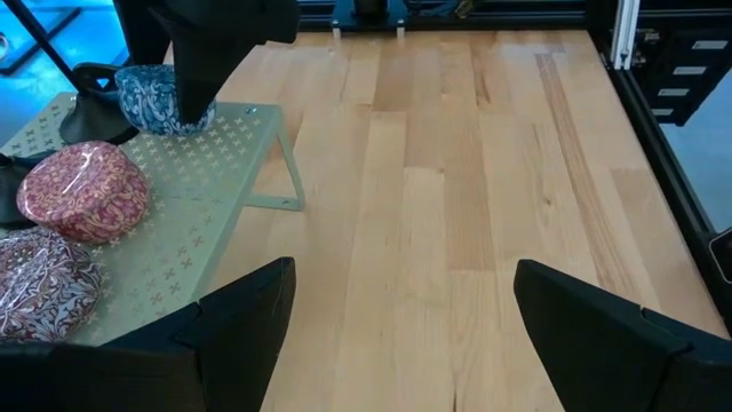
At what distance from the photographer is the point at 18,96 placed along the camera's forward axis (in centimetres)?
205.1

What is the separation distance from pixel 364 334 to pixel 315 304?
2.18 inches

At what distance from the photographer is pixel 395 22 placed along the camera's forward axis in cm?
60.4

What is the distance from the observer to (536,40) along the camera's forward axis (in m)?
0.59

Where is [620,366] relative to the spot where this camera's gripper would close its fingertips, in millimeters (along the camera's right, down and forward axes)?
(36, 10, -43)

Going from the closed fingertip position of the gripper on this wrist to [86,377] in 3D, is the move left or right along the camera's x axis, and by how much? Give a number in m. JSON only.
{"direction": "left", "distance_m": 0.040}

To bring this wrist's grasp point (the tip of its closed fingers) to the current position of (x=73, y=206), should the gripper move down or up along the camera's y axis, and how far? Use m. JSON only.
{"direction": "up", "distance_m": 0.021}

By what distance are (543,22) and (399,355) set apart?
0.57 metres

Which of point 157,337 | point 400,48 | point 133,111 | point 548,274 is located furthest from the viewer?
point 400,48

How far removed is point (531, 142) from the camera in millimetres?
459

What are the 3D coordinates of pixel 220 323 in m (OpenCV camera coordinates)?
(-0.027, 0.020, 0.066)

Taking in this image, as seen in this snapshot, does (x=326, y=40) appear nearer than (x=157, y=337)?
No

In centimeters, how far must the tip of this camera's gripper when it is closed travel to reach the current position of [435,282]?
25.9

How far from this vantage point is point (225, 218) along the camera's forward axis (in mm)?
247

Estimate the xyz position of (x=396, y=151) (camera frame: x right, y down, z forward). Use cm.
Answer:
(3.3, -7.2, 46.2)

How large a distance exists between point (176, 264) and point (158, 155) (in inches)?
4.18

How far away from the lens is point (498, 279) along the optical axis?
1.165 ft

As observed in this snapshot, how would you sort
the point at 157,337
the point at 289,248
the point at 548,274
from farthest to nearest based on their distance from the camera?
the point at 289,248 → the point at 548,274 → the point at 157,337

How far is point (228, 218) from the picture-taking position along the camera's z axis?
24.7 cm

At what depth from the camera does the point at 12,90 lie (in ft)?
6.84

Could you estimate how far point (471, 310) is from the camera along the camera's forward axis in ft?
1.11

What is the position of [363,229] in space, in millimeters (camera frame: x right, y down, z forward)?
(-7, 21, 398)

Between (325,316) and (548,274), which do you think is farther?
(325,316)

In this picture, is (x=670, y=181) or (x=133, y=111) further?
(x=670, y=181)

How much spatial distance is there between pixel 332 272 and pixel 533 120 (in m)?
0.33

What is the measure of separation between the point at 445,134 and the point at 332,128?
14.9 cm

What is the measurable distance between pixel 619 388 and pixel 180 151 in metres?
0.30
